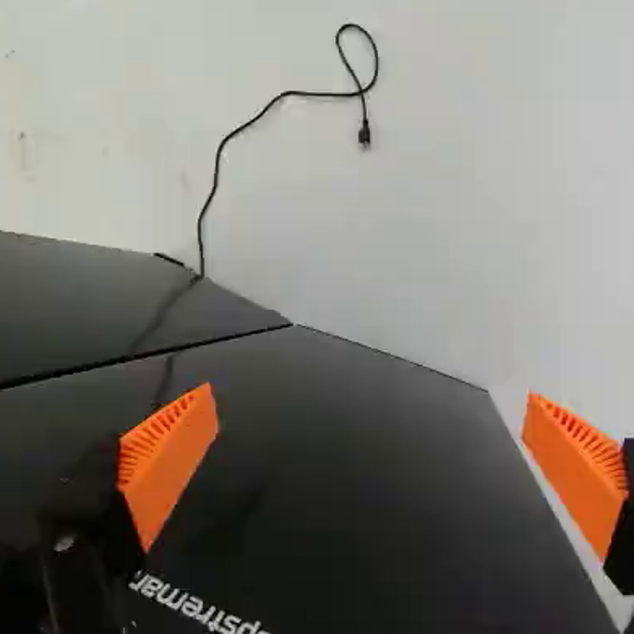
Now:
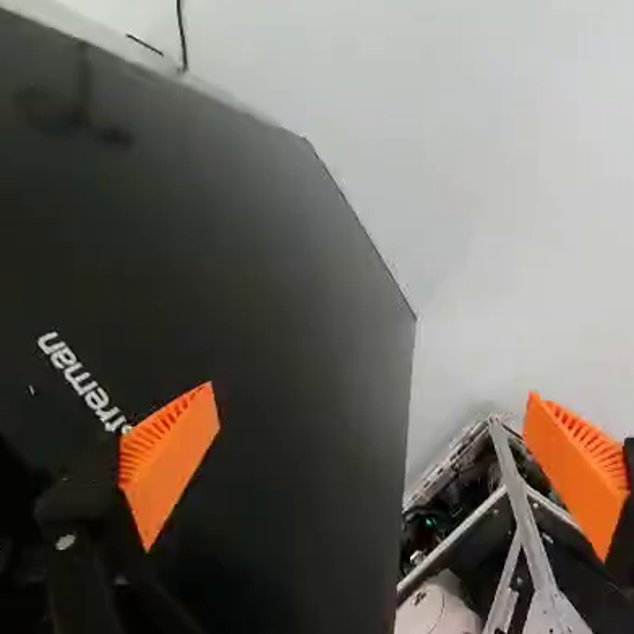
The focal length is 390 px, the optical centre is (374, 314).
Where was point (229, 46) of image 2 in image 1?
[239, 255]
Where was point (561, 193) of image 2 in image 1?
[541, 362]
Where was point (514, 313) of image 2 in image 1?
hidden
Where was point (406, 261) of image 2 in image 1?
hidden
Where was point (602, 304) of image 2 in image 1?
hidden
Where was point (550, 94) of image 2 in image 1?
[515, 280]
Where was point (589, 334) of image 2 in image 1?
hidden
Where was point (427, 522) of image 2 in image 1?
out of view
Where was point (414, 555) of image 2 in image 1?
out of view
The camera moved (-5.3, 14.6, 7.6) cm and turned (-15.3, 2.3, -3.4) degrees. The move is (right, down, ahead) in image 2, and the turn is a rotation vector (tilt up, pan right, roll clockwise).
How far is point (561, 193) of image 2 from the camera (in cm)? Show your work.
In image 1: (541, 362)
Lens distortion: small
Corrected for the turn = (541, 362) rotated by (15.3, -2.3, 3.4) degrees = (523, 267)
Shift in y = 267 − 193 = 74 px
Pixels from centre = 267 − 314 = -47 px
Depth = (focal length × move down − pixels from centre × move ahead) / shift = (390 × 14.6 − (-47) × 7.6) / 74 = (5694 − (-357.2)) / 74 = 6051.2 / 74 = 81.8 cm
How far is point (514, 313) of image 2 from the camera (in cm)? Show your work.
In image 1: hidden, so can't triangulate
Depth by eye ≈ 89.1 cm
